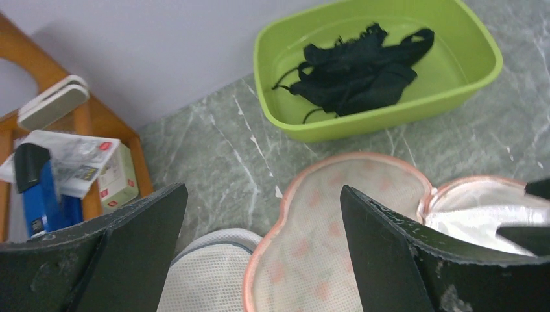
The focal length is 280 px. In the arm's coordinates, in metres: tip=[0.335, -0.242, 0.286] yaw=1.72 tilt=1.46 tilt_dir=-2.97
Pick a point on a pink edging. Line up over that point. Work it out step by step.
Pink edging: at (356, 155)
Spot straight below the gripper: (313, 276)
Gap right in the picture ≈ 0.078 m
Gap up in the picture ≈ 0.178 m
Picture right, in the arm's axes = (cos(yaw), sin(yaw)) = (cos(1.72), sin(1.72)) = (-0.149, 0.989)
Picture up, in the arm's axes = (-sin(yaw), cos(yaw)) = (-0.989, -0.149)
Move = gap right · picture right + gap up · picture up = 0.078 · (-0.149, 0.989) + 0.178 · (-0.989, -0.149) = (-0.188, 0.051) m
New position = tip + move = (0.335, -0.242) + (-0.188, 0.051) = (0.147, -0.191) m
Distance to move = √((-0.188)² + 0.051²) = 0.195 m
Already lined up (within 0.02 m)? 0.195 ≥ 0.02, so no
